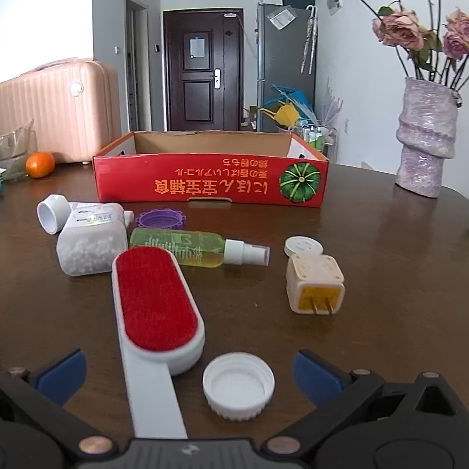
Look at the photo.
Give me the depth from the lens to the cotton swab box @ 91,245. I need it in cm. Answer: About 28.3 centimeters
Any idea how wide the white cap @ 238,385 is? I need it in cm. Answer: About 4.2 centimeters
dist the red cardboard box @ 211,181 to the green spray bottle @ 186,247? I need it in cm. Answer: About 16.9 centimeters
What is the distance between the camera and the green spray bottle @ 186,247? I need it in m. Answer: About 0.287 meters
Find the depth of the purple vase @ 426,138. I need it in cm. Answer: About 45.1 centimeters
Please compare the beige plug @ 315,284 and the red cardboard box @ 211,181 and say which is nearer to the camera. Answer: The beige plug
